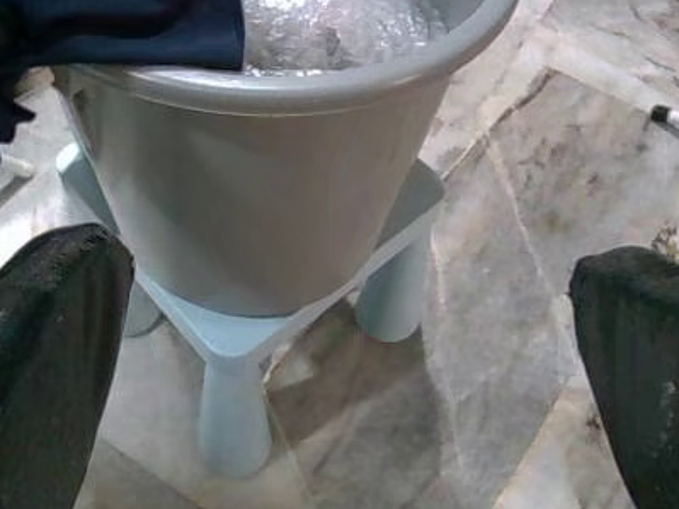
Query: What's the distance from my viewpoint to pixel 288,80? I need it in meters. Reply in plain English.
Result: From the viewpoint of this photo, pixel 288,80 is 0.305 m away.
Query: What's the distance from my viewpoint to the small pale-blue plastic stool at pixel 264,341? I need it in meters. Reply in plain English.
Result: From the viewpoint of this photo, the small pale-blue plastic stool at pixel 264,341 is 0.573 m away.
Query: What's the distance from my viewpoint to pixel 410,143? I need it in meters. Reply in plain English.
Result: From the viewpoint of this photo, pixel 410,143 is 0.424 m away.
Query: What's the distance from my viewpoint to pixel 409,266? I need it in meters. Reply in plain English.
Result: From the viewpoint of this photo, pixel 409,266 is 0.763 m away.
Query: What's the distance from my viewpoint to pixel 552,196? I need it in meters. Reply in plain English.
Result: From the viewpoint of this photo, pixel 552,196 is 1.037 m away.
Query: What's the distance from my viewpoint to pixel 567,21? I need it in meters. Reply in plain English.
Result: From the viewpoint of this photo, pixel 567,21 is 1.248 m away.
